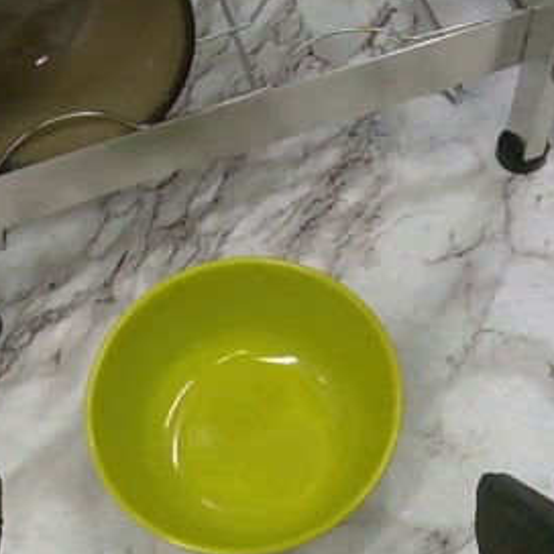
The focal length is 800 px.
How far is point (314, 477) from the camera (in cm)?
31.5
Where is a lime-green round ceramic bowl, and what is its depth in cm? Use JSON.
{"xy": [247, 385], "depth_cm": 33.1}
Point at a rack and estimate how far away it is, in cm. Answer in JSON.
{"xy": [422, 53], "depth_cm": 30.5}
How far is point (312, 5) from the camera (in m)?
0.414
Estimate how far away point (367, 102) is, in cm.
32.0
